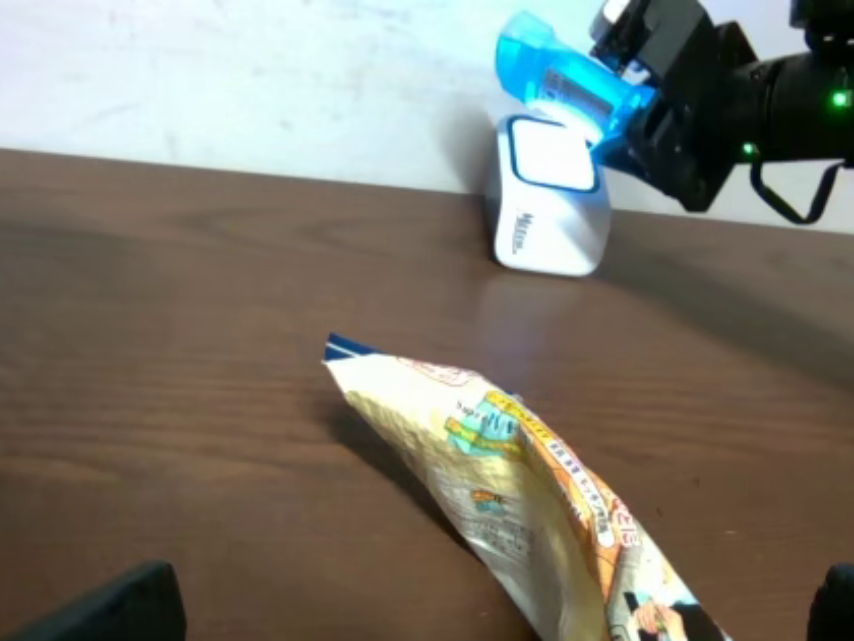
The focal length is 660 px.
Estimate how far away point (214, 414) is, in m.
0.328
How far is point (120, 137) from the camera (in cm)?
51.7
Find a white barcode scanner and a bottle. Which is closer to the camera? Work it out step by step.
White barcode scanner: at (550, 200), depth ~ 48.9 cm
Bottle: at (558, 80), depth ~ 43.6 cm
Comparison: 43.6 < 48.9
Closer to the camera: bottle
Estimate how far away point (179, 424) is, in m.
0.317
